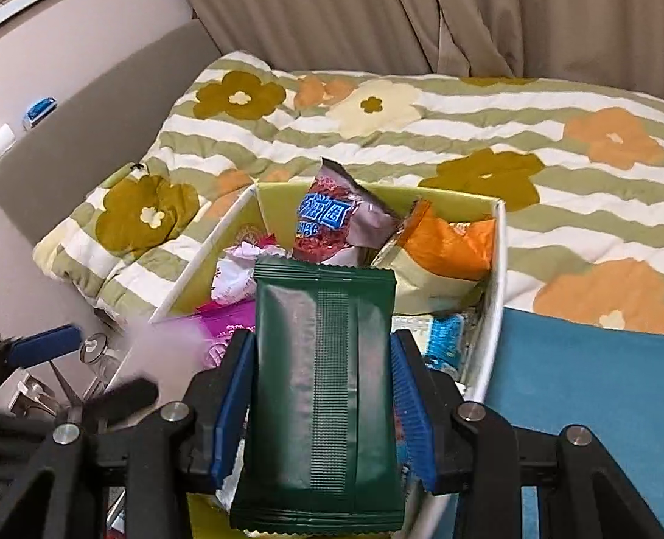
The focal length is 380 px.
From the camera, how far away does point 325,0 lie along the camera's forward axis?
1.098 meters

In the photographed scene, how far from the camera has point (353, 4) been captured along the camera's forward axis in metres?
1.075

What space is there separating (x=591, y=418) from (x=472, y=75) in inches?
46.48

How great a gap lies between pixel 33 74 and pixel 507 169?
1376 mm

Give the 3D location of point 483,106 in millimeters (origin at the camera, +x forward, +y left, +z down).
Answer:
(891, -419, -437)

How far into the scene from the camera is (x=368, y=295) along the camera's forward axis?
0.126 metres

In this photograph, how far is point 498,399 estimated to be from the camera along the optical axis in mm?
293

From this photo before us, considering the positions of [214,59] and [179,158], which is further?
[214,59]

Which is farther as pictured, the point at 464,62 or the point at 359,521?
the point at 464,62

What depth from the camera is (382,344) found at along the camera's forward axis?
0.118 meters

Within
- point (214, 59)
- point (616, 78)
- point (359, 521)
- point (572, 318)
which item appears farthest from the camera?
point (214, 59)

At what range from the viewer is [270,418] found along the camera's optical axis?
10.4 cm

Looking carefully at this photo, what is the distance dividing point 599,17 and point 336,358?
1309mm

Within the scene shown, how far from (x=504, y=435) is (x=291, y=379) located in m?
0.065

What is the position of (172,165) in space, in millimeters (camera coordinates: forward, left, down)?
(975, 458, -294)

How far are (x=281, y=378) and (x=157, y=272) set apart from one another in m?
0.770

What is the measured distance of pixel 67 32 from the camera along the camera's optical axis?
815 millimetres

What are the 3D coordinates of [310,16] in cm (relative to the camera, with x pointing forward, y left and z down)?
(116.1, 7.4, -94.0)

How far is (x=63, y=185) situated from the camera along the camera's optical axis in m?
0.926

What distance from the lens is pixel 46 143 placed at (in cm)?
84.8

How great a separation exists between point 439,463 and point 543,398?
27.8 centimetres

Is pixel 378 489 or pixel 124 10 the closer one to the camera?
pixel 378 489

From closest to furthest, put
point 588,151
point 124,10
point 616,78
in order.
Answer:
1. point 588,151
2. point 616,78
3. point 124,10
